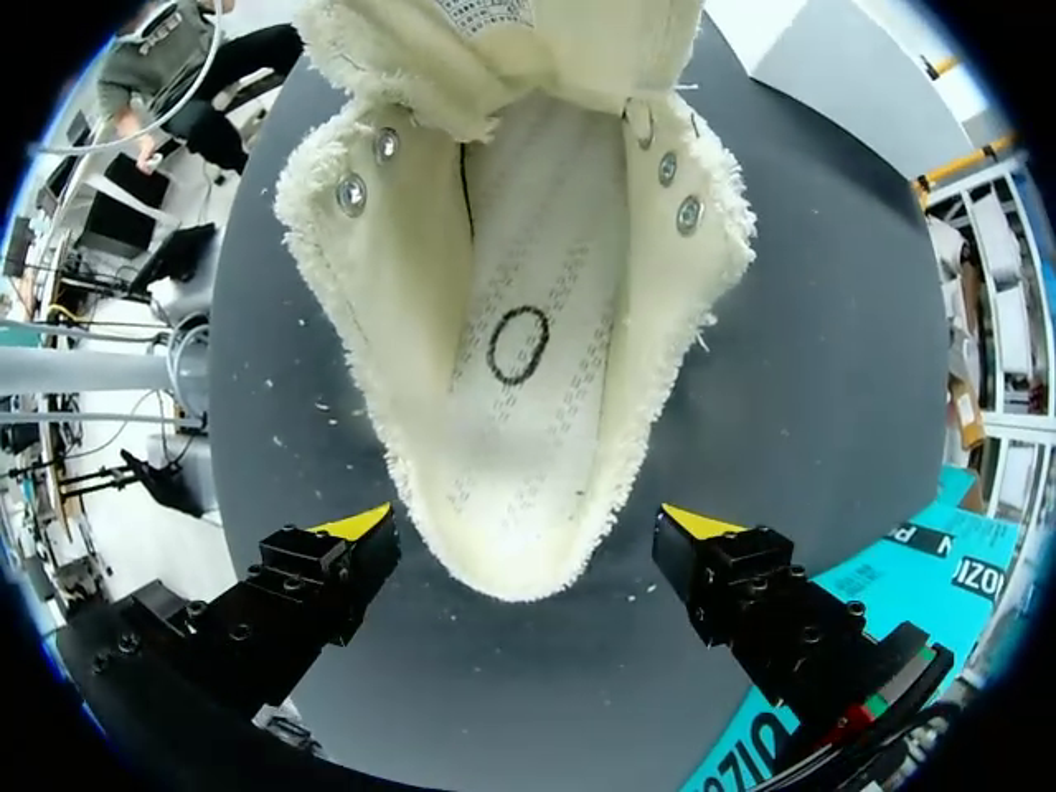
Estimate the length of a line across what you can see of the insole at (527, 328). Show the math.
Physical size ≈ 5.8 cm
Edge pixels: (466, 323), (609, 337)
Size in pixels = √((609 - 466)² + (337 - 323)²) = 144 px
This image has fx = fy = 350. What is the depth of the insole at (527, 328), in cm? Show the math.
Distance from the camera = focal length × physical size / size in pixels = 350 × 5.8 / 144 = 14.1 cm
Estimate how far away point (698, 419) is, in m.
0.15
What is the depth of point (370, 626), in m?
0.15
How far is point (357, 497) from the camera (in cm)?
14.9
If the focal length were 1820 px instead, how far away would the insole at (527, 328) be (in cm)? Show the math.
Distance from the camera = focal length × physical size / size in pixels = 1820 × 5.8 / 144 = 73.3 cm
